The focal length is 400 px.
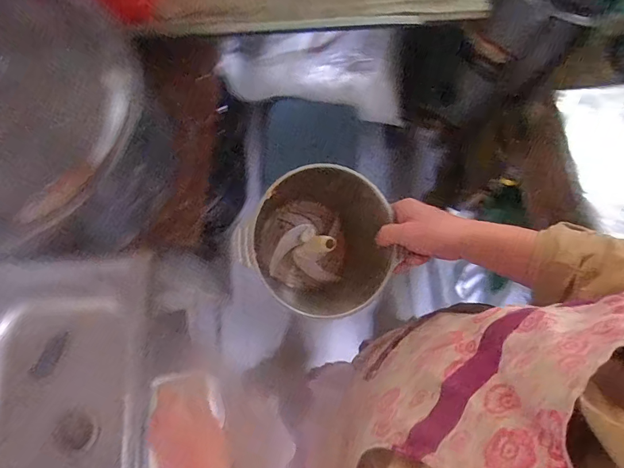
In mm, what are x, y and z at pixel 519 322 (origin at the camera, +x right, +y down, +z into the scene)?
(154, 65, 299)

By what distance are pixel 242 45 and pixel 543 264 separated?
3.071ft

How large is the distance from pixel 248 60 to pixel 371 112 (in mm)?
403

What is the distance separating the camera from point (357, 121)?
128.8cm

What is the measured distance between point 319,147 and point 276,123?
16.3cm

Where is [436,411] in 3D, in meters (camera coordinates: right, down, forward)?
(0.092, 0.131, 0.298)

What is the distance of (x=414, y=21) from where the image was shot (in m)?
0.902

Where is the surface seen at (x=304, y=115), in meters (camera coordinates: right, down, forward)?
(-0.022, -0.371, 1.263)

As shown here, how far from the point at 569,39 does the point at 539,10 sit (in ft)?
0.366

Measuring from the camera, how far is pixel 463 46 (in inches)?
40.69

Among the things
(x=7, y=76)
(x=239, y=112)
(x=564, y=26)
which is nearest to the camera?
(x=7, y=76)

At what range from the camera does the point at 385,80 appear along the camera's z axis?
1169 mm

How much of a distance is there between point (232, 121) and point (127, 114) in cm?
45.9

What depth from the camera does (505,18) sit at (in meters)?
0.923

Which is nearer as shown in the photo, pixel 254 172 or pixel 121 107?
pixel 121 107

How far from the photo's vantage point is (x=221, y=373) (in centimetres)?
124.7

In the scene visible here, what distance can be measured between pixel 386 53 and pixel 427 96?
21.7cm

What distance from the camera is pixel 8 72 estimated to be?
2.252ft

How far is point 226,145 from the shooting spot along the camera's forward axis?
49.45 inches

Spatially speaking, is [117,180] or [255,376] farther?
[255,376]

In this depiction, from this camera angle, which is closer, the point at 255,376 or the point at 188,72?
the point at 188,72

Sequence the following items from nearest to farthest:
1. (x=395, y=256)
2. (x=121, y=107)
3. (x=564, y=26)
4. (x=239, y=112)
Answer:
1. (x=395, y=256)
2. (x=121, y=107)
3. (x=564, y=26)
4. (x=239, y=112)

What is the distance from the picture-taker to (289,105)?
4.064 ft
